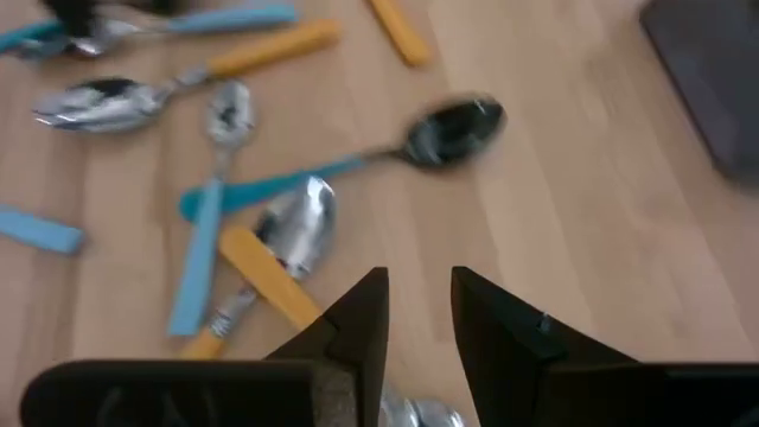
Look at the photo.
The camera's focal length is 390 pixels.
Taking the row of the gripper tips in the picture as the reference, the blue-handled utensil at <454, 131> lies above it.
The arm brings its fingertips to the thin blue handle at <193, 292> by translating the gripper 109 mm left, 52 mm down and 76 mm forward.
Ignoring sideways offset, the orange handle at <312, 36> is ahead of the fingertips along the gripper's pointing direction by 198 mm.
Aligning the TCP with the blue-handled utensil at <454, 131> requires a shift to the right.
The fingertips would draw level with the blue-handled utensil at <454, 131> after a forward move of 138 mm.
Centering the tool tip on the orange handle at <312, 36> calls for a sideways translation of 60 mm left.
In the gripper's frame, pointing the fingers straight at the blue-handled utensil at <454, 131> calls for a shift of 32 mm right and 22 mm up.
